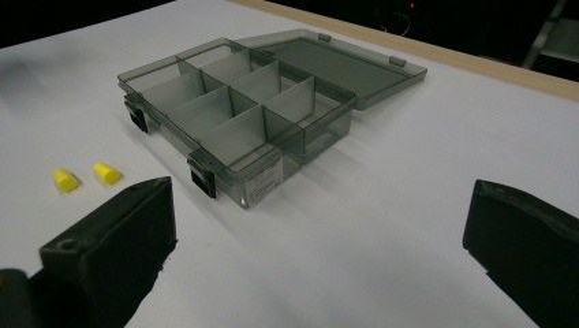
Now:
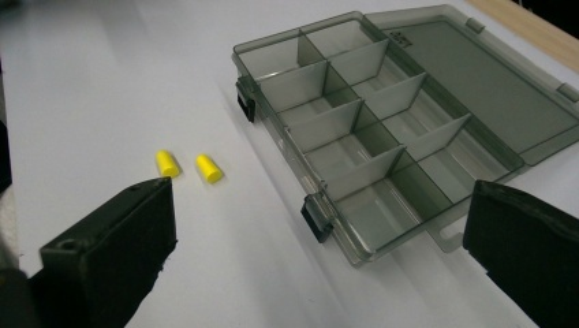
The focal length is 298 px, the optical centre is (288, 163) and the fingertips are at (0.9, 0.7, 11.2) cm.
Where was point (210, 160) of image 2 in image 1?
[107, 165]
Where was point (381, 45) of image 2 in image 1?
[244, 54]
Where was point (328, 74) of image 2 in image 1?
[203, 80]
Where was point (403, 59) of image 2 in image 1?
[265, 60]
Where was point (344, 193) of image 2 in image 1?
[231, 159]
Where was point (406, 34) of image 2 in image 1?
[270, 50]
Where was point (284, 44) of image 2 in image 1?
[167, 69]
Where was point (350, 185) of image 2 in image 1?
[231, 149]
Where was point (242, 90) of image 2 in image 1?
[130, 106]
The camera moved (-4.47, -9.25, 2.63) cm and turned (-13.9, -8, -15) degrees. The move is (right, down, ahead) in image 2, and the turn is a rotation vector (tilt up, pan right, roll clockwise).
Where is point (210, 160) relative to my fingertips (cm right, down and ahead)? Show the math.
Match in image 1: (107, 165)
Lens distortion: small
With the camera's turn undone = (107, 165) rotated by (13.9, 8, 15) degrees = (168, 53)
Shift in y = 53 - 160 = -107 px
Pixels from centre = 53 - 163 = -110 px
Depth = (focal length · move down - pixels from centre · move ahead) / shift = (298 · (-9.25) - (-110) · 2.63) / (-107) = (-2756.5 - (-289.3)) / (-107) = -2467.2 / (-107) = 23.1 cm
Right of the camera = (x - centre x) · depth / focal length = (210 - 288) · 23.1 / 298 = -6.0 cm
Down from the camera = (y - centre y) · depth / focal length = (160 - 163) · 23.1 / 298 = -0.2 cm
From the fingertips = (right, down, depth) - fingertips = (-6.0, -0.2, 23.1) - (0.9, 0.7, 11.2) = (-6.9, -0.9, 11.9) cm
Would the fingertips close on that exact spot? no
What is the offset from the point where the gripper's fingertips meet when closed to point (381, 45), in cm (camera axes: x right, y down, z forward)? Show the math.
Match in image 1: (244, 54)
Lens distortion: small
With the camera's turn undone = (244, 54) rotated by (13.9, 8, 15) degrees = (326, -40)
Shift in y = -40 - 45 = -85 px
Pixels from centre = -40 - 163 = -203 px
Depth = (focal length · move down - pixels from centre · move ahead) / shift = (298 · (-9.25) - (-203) · 2.63) / (-85) = (-2756.5 - (-533.89)) / (-85) = -2222.61 / (-85) = 26.1 cm
Right of the camera = (x - centre x) · depth / focal length = (381 - 288) · 26.1 / 298 = 8.1 cm
Down from the camera = (y - centre y) · depth / focal length = (45 - 163) · 26.1 / 298 = -10.3 cm
From the fingertips = (right, down, depth) - fingertips = (8.1, -10.3, 26.1) - (0.9, 0.7, 11.2) = (7.2, -11.0, 14.9) cm
Would the fingertips close on that exact spot? no
